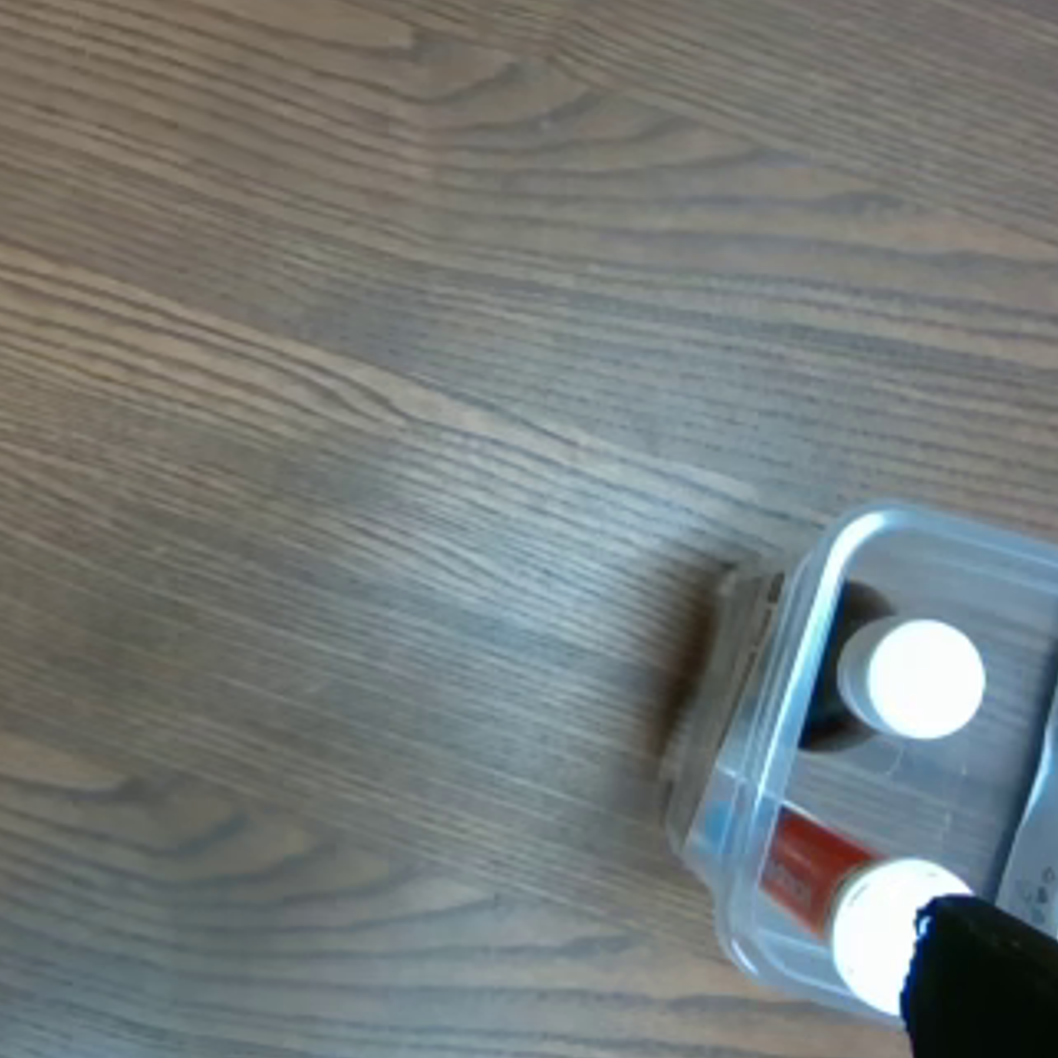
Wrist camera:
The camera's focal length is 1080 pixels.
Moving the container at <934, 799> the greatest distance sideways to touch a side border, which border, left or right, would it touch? Left
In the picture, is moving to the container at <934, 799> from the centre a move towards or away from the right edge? Towards
